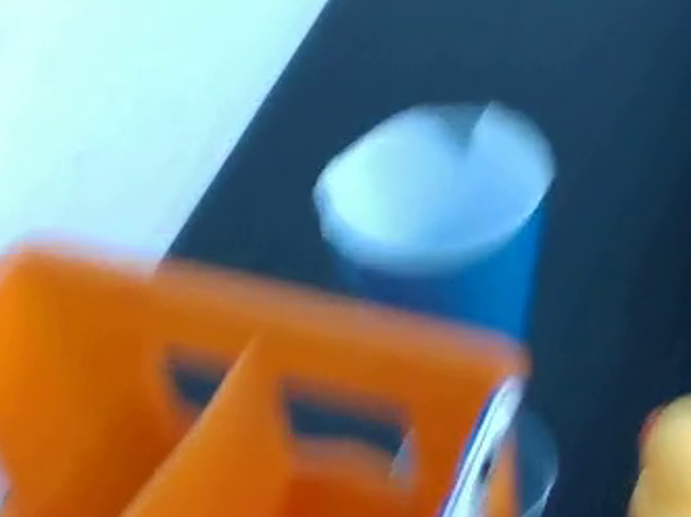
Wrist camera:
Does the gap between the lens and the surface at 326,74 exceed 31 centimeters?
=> yep
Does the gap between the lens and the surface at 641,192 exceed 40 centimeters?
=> yep
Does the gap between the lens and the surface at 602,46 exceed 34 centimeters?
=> yep
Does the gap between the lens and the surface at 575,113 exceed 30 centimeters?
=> yep
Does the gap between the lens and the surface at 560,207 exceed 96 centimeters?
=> nope
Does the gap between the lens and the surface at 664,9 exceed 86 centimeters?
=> nope
